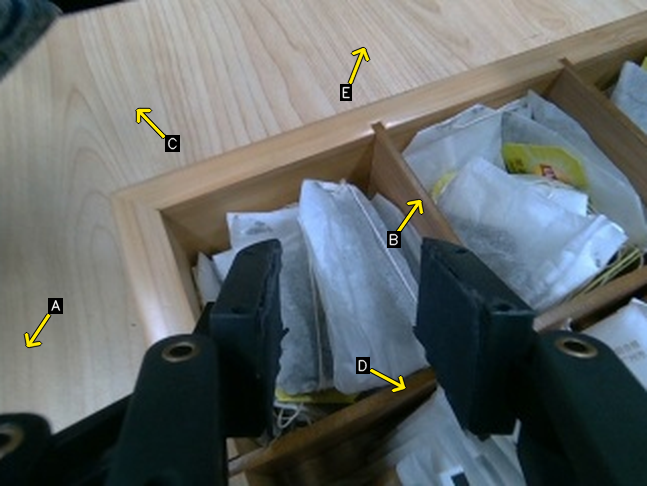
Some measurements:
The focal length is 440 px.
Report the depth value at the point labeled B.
12.5 cm
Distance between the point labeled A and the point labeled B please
16.3 cm
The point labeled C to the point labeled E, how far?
13.2 cm
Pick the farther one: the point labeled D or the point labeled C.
The point labeled C
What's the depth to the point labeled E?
25.7 cm
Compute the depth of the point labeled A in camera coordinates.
17.4 cm
